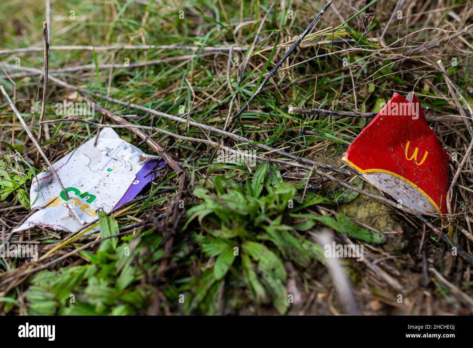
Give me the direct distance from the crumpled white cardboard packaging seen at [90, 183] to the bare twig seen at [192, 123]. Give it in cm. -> 11.7 cm
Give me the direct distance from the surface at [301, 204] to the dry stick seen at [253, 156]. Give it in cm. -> 6.5 cm
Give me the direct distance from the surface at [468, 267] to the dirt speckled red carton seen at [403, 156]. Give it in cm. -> 10.6 cm
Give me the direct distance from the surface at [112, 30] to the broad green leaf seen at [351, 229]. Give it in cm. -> 44.3 cm
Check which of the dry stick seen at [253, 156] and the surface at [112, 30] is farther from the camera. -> the surface at [112, 30]
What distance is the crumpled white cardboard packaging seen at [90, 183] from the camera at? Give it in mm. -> 387 mm
